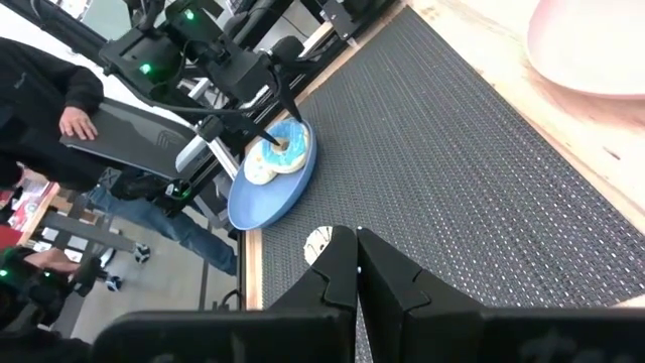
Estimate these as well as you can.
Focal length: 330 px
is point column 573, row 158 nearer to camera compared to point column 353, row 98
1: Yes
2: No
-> 1
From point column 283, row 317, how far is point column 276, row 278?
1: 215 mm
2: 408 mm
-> 2
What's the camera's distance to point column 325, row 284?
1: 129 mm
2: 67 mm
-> 2
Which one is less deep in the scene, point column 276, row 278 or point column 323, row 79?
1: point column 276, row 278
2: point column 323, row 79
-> 1
